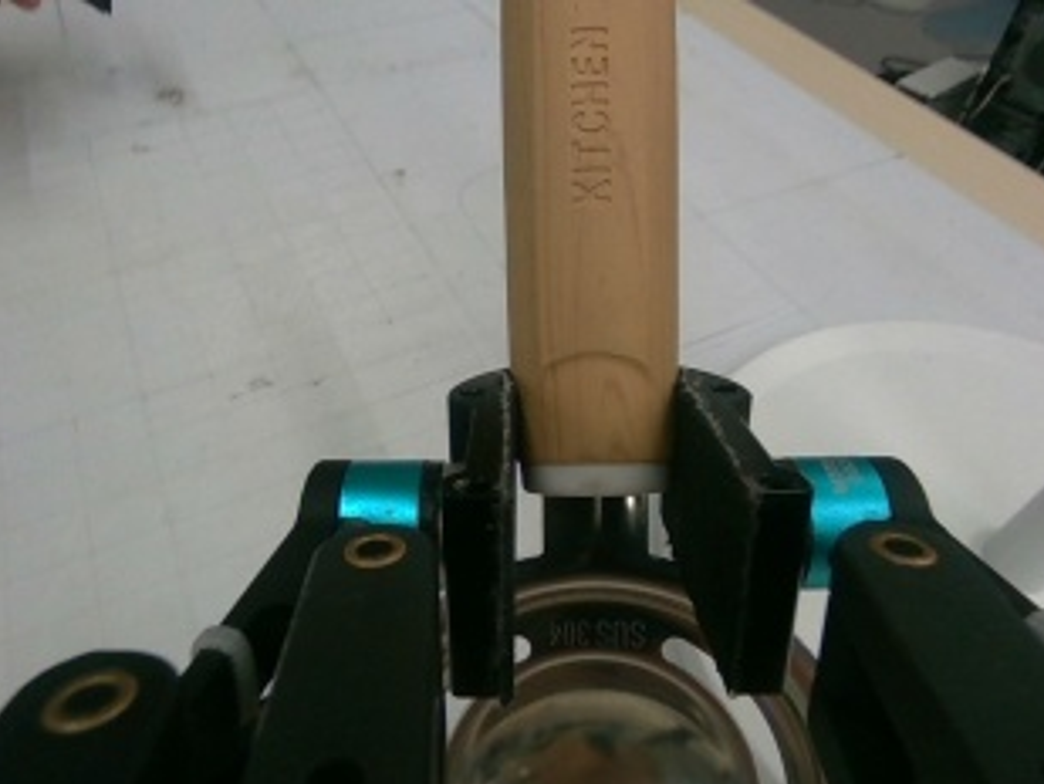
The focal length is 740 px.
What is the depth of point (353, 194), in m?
0.347
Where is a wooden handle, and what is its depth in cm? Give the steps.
Pixel: (589, 49)
Opposite edges: (507, 248), (673, 247)
Apparent size = sqrt((673 - 507)^2 + (248 - 247)^2) = 166 px
Physical size ≈ 2.3 cm
Distance = focal length * physical size / apparent size = 740 * 2.3 / 166 = 10.3 cm
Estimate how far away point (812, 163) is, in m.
0.366
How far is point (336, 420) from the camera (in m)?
0.256
